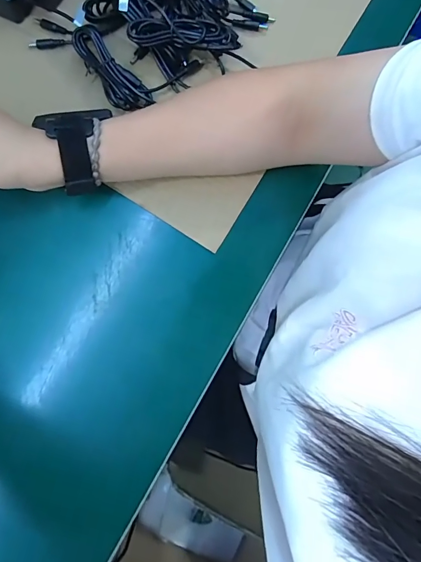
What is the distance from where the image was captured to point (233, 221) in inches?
13.64

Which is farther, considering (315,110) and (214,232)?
(214,232)

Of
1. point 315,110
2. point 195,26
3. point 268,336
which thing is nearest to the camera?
point 315,110

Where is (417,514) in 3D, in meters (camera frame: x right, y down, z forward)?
(0.073, 0.079, 0.173)

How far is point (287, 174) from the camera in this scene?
1.108ft

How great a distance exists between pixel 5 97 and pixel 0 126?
0.379 feet

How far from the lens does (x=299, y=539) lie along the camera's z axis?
20.3cm

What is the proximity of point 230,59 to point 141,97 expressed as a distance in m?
0.096

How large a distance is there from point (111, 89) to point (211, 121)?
0.112 metres

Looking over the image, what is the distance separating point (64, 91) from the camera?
0.331 m

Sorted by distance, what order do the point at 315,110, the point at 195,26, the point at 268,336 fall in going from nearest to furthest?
the point at 315,110 < the point at 195,26 < the point at 268,336

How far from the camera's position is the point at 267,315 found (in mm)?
417

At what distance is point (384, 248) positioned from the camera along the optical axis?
0.222 m

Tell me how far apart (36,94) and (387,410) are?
14.32 inches

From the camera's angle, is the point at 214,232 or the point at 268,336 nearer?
the point at 214,232

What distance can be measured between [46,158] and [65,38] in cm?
16.6

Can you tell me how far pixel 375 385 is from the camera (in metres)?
0.208

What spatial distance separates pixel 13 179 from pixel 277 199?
21.8cm

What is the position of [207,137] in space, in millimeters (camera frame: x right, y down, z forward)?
(-2, -114, 287)

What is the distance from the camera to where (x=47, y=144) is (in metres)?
0.259

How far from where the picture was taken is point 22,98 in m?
0.329

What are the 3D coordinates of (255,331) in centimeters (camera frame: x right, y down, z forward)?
(4.2, 4.3, 41.7)
